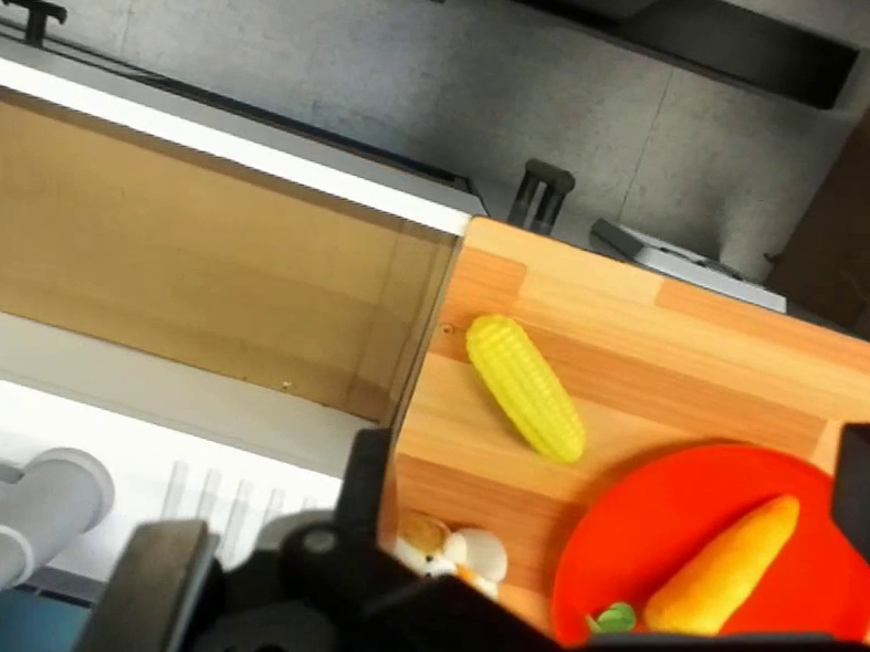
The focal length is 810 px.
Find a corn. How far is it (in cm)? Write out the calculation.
Location: (526, 389)
Edge pixels: (500, 409), (553, 371)
Size in the image = √((553 − 500)² + (409 − 371)²) = 65 px
Physical size ≈ 3.4 cm
Distance = focal length × physical size / size in the image = 810 × 3.4 / 65 = 42.4 cm
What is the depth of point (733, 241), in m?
1.015
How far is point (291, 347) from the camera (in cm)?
53.4
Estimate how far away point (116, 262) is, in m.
0.508
